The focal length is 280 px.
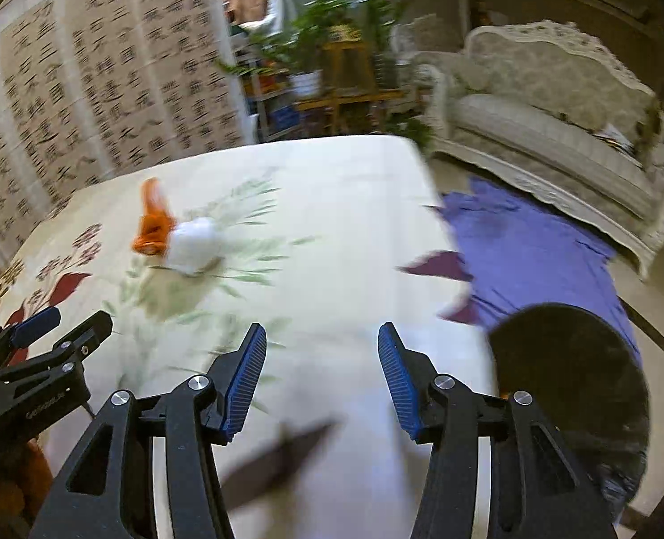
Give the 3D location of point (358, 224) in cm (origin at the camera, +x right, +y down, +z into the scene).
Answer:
(2.2, -3.6, 22.2)

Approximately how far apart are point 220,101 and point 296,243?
107.3cm

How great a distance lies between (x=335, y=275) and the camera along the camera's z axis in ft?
0.62

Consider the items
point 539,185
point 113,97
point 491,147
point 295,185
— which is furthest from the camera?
point 491,147

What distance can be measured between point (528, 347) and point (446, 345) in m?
0.19

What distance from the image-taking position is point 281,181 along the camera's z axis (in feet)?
0.94

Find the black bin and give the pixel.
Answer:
(572, 371)

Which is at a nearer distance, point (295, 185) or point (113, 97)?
point (295, 185)

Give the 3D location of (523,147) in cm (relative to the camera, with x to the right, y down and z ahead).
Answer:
(97.8, -60.8, 104.8)

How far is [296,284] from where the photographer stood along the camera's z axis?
18.6 cm

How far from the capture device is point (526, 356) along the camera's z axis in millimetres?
244

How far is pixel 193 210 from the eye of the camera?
271mm

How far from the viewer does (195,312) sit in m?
0.18

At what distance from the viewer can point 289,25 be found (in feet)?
3.08

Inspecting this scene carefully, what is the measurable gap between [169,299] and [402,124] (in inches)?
60.43

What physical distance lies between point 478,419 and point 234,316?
0.503 feet

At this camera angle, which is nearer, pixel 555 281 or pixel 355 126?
pixel 555 281

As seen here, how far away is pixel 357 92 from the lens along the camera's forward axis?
1.13 meters
